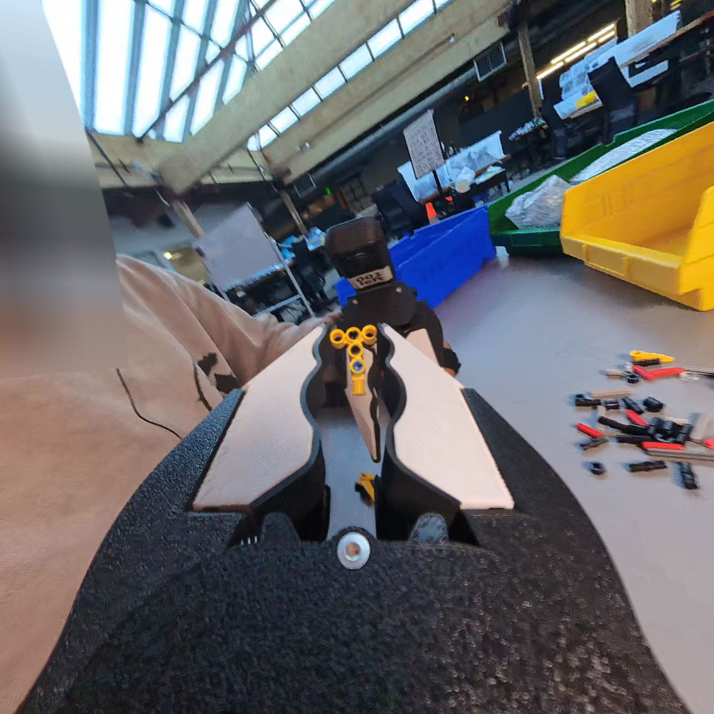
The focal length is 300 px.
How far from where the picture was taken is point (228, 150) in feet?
15.946

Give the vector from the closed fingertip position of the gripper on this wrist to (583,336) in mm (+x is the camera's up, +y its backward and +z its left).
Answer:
(5, -139, -221)

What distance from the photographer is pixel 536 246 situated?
49.7 centimetres

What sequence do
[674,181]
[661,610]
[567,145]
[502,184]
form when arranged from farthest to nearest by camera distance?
[567,145], [502,184], [674,181], [661,610]

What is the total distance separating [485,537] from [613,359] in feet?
0.899

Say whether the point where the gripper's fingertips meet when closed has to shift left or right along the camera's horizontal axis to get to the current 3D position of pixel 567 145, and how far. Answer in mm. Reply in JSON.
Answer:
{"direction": "right", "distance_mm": 2491}

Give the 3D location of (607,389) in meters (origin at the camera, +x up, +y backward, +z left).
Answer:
(-0.025, -0.228, -0.191)

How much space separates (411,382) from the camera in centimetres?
9.7

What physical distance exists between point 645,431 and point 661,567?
7.9 centimetres

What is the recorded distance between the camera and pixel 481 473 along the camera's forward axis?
0.226 ft

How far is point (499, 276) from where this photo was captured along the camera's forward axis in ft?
1.733

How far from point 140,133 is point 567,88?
253.30 inches

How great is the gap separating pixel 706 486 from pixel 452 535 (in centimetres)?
18.2

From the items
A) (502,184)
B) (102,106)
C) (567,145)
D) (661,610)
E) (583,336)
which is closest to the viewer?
(661,610)

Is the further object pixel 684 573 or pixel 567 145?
pixel 567 145

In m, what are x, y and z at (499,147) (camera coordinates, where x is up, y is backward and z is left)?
(1.666, -2.382, -1.131)

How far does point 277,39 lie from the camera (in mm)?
4777

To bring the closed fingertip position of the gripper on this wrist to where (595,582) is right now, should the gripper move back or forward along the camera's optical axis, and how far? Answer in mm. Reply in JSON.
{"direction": "back", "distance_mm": 101}

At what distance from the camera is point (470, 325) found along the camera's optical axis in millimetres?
420

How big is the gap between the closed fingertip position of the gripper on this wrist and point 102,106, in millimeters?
6455

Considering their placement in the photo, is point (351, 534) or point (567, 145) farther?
point (567, 145)

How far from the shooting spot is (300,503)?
7.1 centimetres

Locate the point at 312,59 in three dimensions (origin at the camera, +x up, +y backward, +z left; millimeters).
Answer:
(4196, -4228, 622)

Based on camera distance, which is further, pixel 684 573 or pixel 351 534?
pixel 684 573

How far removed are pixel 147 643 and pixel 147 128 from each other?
6615mm

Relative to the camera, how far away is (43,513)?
0.192 meters

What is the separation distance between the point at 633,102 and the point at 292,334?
141.76 inches
